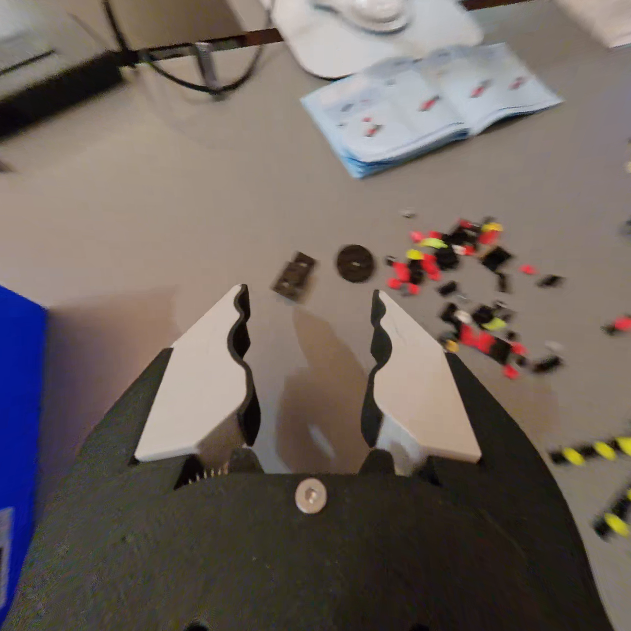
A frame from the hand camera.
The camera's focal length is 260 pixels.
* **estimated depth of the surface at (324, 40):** 10.8 inches
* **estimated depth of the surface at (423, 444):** 2.5 inches
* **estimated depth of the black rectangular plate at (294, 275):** 7.4 inches
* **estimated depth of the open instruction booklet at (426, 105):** 9.7 inches
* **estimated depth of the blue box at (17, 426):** 5.5 inches
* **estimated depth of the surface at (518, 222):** 9.4 inches
